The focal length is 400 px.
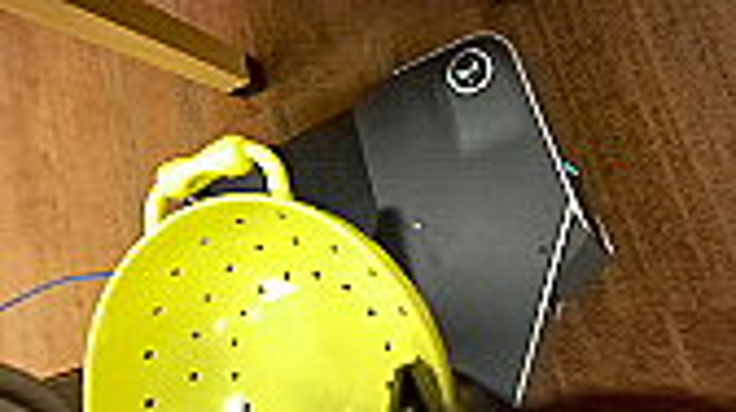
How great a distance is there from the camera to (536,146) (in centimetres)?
44.6

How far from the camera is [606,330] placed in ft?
2.206

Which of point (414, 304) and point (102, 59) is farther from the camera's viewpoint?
point (102, 59)

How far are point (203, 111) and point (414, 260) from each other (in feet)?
2.903

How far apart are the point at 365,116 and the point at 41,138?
1.678 metres

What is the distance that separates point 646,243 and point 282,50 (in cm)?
87.6

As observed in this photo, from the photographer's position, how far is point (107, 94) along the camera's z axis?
1368mm

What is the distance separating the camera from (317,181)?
2.011 ft

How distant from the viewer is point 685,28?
62.3 cm

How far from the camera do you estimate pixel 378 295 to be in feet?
0.464

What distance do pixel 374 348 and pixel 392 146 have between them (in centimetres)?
41.2

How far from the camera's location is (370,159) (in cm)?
54.6

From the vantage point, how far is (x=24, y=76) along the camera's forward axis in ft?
5.481

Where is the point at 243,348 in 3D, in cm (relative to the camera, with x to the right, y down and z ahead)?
(-4.8, 5.6, 15.4)

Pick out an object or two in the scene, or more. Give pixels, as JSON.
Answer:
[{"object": "yellow perforated bowl", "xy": [265, 317]}]

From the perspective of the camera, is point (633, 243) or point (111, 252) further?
point (111, 252)

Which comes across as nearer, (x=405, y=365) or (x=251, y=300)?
(x=405, y=365)

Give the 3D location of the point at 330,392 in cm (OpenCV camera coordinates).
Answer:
(-1.3, 6.9, 14.6)
